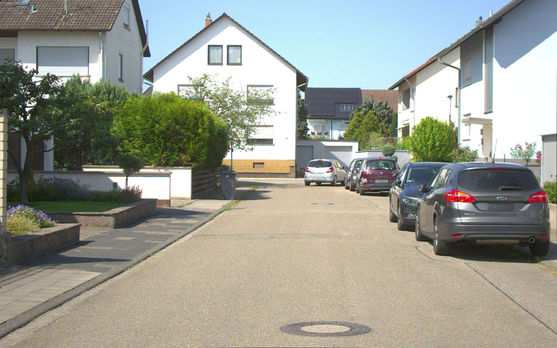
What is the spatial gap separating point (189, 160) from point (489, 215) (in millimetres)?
21128

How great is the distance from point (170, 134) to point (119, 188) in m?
6.02

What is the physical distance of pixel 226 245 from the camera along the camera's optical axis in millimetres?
17382

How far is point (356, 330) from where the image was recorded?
875cm

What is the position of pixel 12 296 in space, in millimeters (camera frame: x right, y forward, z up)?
(-2835, 10688, -1348)

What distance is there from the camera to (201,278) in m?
12.6

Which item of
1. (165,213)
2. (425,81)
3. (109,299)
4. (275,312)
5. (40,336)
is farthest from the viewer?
(425,81)

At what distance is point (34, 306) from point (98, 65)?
122ft

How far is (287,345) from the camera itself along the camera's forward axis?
803 centimetres

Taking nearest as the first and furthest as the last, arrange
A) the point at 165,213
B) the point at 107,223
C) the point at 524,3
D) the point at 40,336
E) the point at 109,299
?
1. the point at 40,336
2. the point at 109,299
3. the point at 107,223
4. the point at 165,213
5. the point at 524,3

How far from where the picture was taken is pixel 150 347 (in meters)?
8.16

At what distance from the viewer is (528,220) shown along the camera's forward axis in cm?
1492

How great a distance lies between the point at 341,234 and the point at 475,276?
6656 mm

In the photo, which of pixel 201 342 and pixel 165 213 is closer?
pixel 201 342

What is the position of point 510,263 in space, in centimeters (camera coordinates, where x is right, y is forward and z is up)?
(357, 1520, -141)

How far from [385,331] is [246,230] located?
12073 millimetres

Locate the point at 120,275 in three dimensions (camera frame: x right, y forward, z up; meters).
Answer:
(-2.04, 12.98, -1.36)

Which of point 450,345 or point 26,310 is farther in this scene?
point 26,310

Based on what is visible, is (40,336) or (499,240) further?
(499,240)

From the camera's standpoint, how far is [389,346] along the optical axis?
8.05m

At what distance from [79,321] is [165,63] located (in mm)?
61083

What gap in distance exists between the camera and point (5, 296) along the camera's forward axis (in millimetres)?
10691

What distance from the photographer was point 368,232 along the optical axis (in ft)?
66.5
